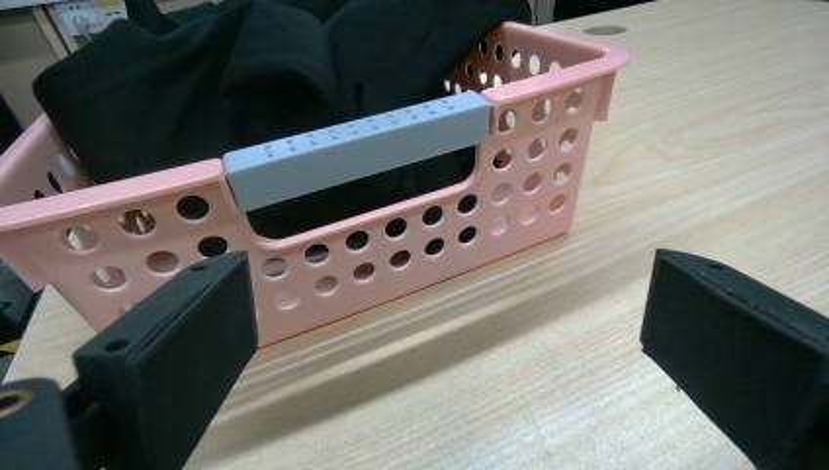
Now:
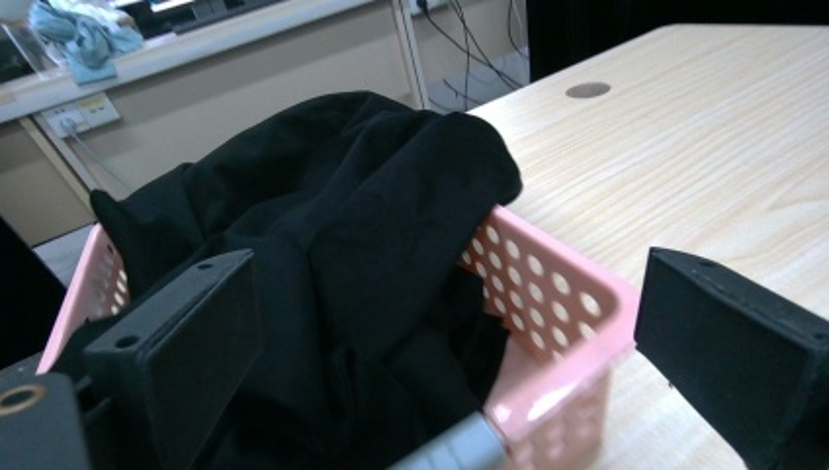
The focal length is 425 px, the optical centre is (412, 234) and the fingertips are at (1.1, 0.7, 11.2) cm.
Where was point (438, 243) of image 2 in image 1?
[450, 38]
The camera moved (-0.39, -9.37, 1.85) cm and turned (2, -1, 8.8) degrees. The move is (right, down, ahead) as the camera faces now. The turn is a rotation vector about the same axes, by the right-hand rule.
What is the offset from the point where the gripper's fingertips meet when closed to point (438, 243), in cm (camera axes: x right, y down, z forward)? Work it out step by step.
Match in image 1: (450, 38)
Lens distortion: small
Corrected for the turn = (450, 38) rotated by (-2, 1, -8.8) degrees = (428, 51)
Disparity in y = 51 − 243 = -192 px
Pixels from centre = 51 − 234 = -183 px
Depth = (focal length × move down − pixels from centre × move ahead) / disparity = (425 × (-9.37) − (-183) × 1.85) / (-192) = (-3982.25 − (-338.55)) / (-192) = -3643.7 / (-192) = 19.0 cm
Right of the camera = (x − centre x) × depth / focal length = (438 − 412) × 19.0 / 425 = 1.2 cm
Down from the camera = (y − centre y) × depth / focal length = (243 − 234) × 19.0 / 425 = 0.4 cm
Offset = (right, down, depth) − fingertips = (1.2, 0.4, 19.0) − (1.1, 0.7, 11.2) = (0.1, -0.3, 7.8) cm
Would closing now pinch that exact spot? no
